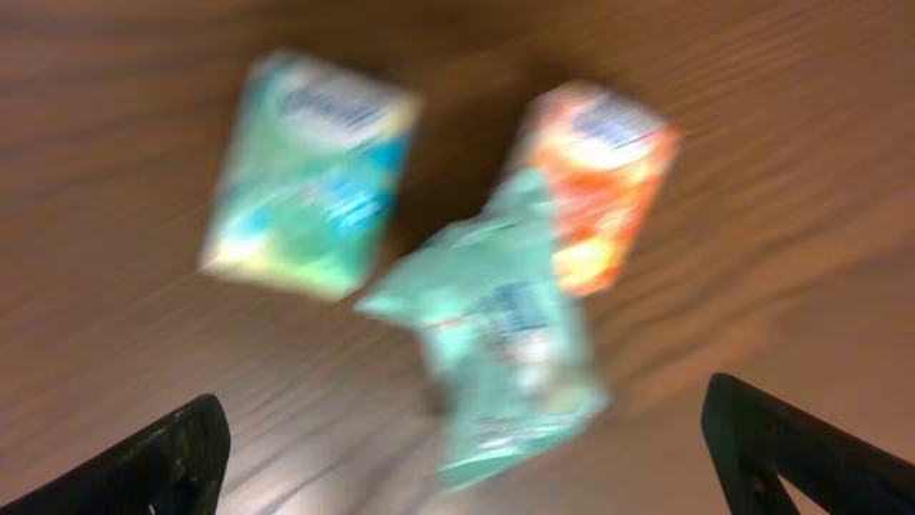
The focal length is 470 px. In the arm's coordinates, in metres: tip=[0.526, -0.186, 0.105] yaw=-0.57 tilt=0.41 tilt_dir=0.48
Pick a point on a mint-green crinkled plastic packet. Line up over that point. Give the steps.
Mint-green crinkled plastic packet: pixel (472, 291)
Spot straight below the gripper: (401, 317)
Gap right in the image ≈ 0.022 m
Gap up in the image ≈ 0.016 m
Image right, in the arm's axes = (cos(yaw), sin(yaw)) = (cos(-0.57), sin(-0.57)) = (0.842, -0.540)
Image up, in the arm's axes = (-sin(yaw), cos(yaw)) = (0.540, 0.842)
Move = gap right * image right + gap up * image up = 0.022 * (0.842, -0.540) + 0.016 * (0.540, 0.842) = (0.027, 0.002) m
Target = tip + move = (0.526, -0.186) + (0.027, 0.002) = (0.553, -0.184) m
Length of the move = sqrt(0.027^2 + 0.002^2) = 0.027 m
Lined up already (within 0.02 m)? 0.027 >= 0.02, so no
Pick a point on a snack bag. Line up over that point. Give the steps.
Snack bag: pixel (325, 120)
Spot straight below the gripper: (401, 317)
Gap right in the image ≈ -0.029 m
Gap up in the image ≈ 0.074 m
Image right, in the arm's axes = (cos(yaw), sin(yaw)) = (cos(-0.57), sin(-0.57)) = (0.842, -0.540)
Image up, in the arm's axes = (-sin(yaw), cos(yaw)) = (0.540, 0.842)
Move = gap right * image right + gap up * image up = -0.029 * (0.842, -0.540) + 0.074 * (0.540, 0.842) = (0.016, 0.078) m
Target = tip + move = (0.526, -0.186) + (0.016, 0.078) = (0.542, -0.108) m
Length of the move = sqrt(0.016^2 + 0.078^2) = 0.080 m
Lined up already (within 0.02 m)? 0.080 >= 0.02, so no
